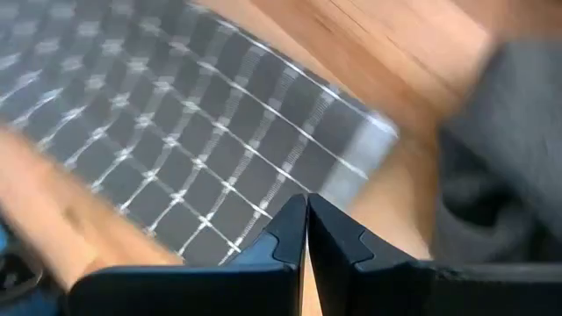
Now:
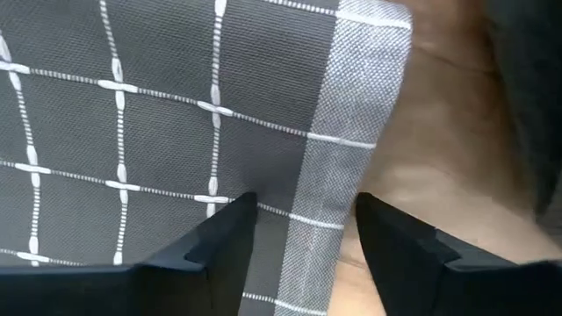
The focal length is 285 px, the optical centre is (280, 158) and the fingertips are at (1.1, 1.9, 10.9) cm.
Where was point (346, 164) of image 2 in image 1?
[350, 179]
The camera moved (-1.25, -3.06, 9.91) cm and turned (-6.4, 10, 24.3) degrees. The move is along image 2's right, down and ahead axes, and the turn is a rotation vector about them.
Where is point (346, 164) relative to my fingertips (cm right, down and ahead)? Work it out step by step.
Match in image 1: (350, 179)
Lens distortion: small
With the camera's turn undone = (350, 179) rotated by (6.4, -10, -24.3) degrees = (296, 128)
Disparity in x = 296 - 346 = -50 px
Pixels from centre = 296 - 280 = 16 px
Depth = (focal length × move right - pixels from centre × move ahead) / disparity = (285 × (-1.25) - 16 × 9.91) / (-50) = (-356.25 - 158.56) / (-50) = -514.81 / (-50) = 10.3 cm
Right of the camera = (x - centre x) × depth / focal length = (346 - 280) × 10.3 / 285 = 2.4 cm
Down from the camera = (y - centre y) × depth / focal length = (164 - 158) × 10.3 / 285 = 0.2 cm
From the fingertips = (right, down, depth) - fingertips = (2.4, 0.2, 10.3) - (1.1, 1.9, 10.9) = (1.3, -1.7, -0.6) cm
Would the fingertips close on that exact spot? maybe
